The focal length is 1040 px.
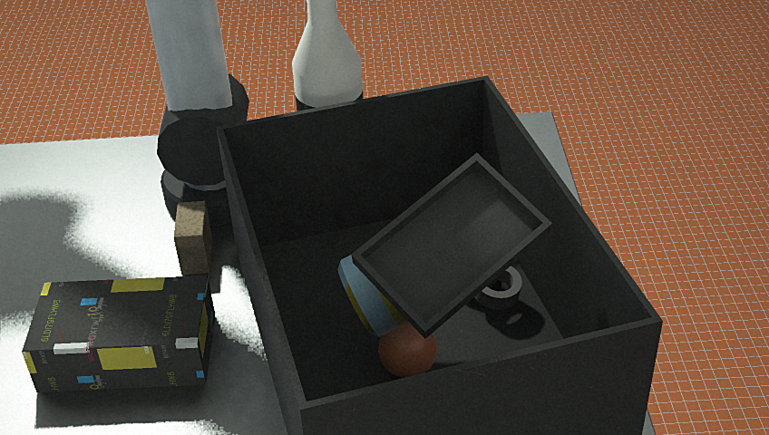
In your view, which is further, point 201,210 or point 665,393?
point 665,393

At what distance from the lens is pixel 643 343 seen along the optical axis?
852 mm

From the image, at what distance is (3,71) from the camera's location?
324.5cm

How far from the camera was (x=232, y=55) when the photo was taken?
3.267m

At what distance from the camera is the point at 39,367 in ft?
3.312

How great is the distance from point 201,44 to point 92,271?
0.936 ft

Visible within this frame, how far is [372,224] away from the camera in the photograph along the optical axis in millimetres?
1213

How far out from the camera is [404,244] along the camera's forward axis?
0.954 m

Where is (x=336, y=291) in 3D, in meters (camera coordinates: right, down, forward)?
(-0.051, 0.080, 1.126)

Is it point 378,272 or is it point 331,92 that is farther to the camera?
point 331,92

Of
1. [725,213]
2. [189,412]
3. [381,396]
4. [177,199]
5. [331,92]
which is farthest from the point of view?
[725,213]

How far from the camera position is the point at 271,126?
1.095 metres

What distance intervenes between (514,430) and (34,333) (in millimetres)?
475

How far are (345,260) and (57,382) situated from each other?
31.1 centimetres

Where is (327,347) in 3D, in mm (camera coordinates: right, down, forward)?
(-58, 132, 1062)

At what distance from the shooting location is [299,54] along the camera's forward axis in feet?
3.690

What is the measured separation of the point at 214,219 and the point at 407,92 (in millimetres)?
279

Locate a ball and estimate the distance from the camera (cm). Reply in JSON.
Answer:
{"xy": [407, 351], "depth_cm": 98.9}
